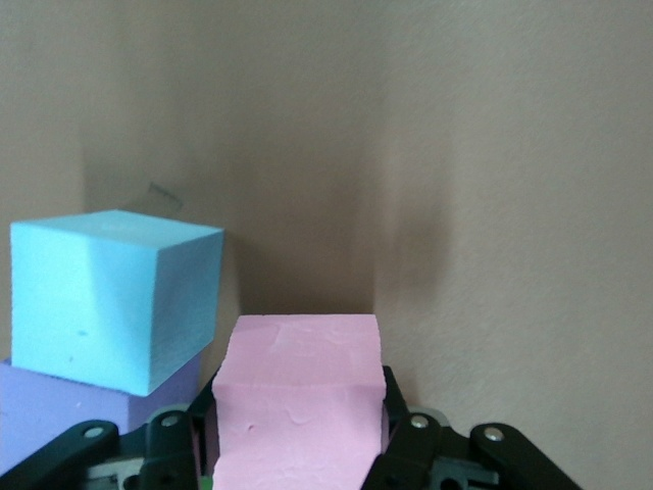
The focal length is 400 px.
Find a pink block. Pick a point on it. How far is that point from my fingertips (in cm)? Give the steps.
Where the fingertips would meet: pixel (304, 398), depth: about 16.4 cm
Pink block: pixel (300, 383), depth: about 12.8 cm
Ahead = object depth - fingertip depth = 12.8 - 16.4 = -3.6 cm
Right of the fingertips: about 0.1 cm
Down from the fingertips: about -1.9 cm
Total distance = sqrt(ahead^2 + right^2 + down^2) = sqrt((-3.6)^2 + 0.1^2 + (-1.9)^2) = 4.1 cm
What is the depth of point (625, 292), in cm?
17.2
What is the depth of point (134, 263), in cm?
13.8
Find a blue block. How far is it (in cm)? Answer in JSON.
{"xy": [114, 288], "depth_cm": 13.9}
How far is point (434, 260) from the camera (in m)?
0.183
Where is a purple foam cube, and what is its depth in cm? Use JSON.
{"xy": [42, 405], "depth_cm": 15.4}
